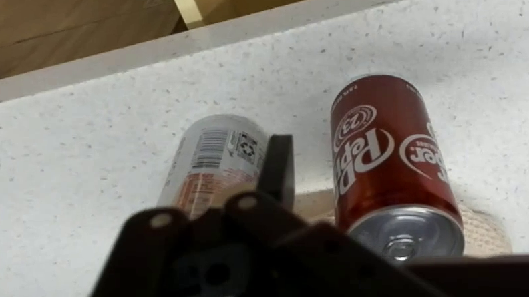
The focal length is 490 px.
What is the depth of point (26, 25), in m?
0.505
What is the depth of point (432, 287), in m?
0.081
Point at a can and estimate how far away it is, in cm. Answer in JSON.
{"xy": [398, 216], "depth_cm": 20.1}
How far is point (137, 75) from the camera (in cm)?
26.8
